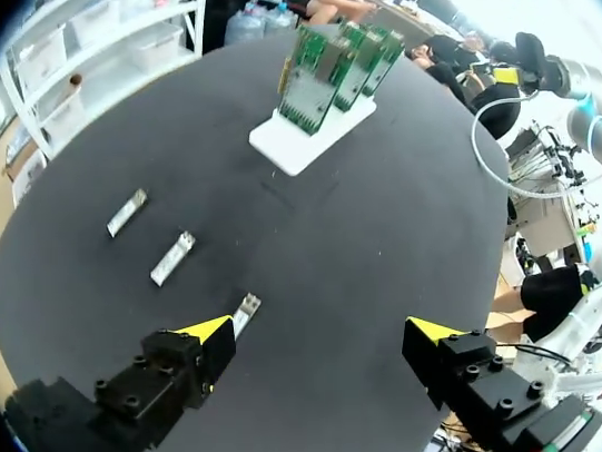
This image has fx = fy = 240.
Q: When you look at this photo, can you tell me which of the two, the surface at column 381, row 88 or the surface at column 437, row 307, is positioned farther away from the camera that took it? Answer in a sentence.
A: Of the two, the surface at column 381, row 88 and the surface at column 437, row 307, the farther is the surface at column 381, row 88.
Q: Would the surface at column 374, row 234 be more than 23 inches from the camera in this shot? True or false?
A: false
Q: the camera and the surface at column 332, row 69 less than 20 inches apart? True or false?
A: true
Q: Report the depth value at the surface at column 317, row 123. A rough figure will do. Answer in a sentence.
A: Looking through the camera, the surface at column 317, row 123 is about 9 inches away.
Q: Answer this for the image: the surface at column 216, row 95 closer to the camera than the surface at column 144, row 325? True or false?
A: false
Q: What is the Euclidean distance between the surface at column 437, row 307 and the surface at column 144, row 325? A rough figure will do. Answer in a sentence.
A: From the surface at column 437, row 307 to the surface at column 144, row 325 it is 13 inches.
